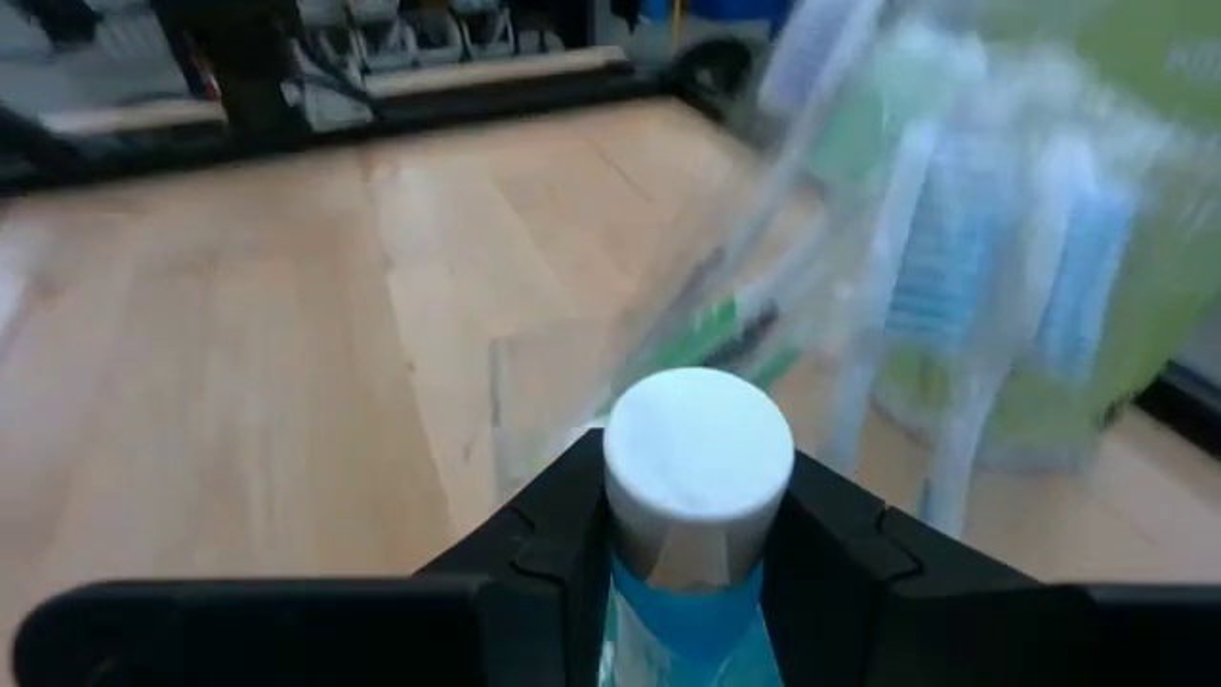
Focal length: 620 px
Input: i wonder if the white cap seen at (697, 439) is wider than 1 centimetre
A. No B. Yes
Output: B
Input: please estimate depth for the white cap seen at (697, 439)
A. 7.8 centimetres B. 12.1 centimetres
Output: A
